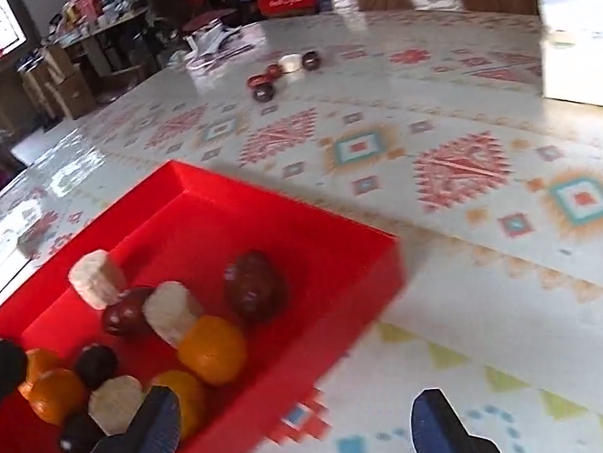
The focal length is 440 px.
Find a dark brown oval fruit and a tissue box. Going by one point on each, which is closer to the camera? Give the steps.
Dark brown oval fruit: pixel (122, 320), depth: about 25.4 cm
Tissue box: pixel (585, 73), depth: about 28.0 cm
Depths: 25.4 < 28.0
Answer: dark brown oval fruit
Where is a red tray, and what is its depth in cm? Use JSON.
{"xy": [183, 222], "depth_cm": 34.3}
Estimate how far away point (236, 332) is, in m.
0.216
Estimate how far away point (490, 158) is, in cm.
29.0
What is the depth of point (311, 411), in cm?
20.1
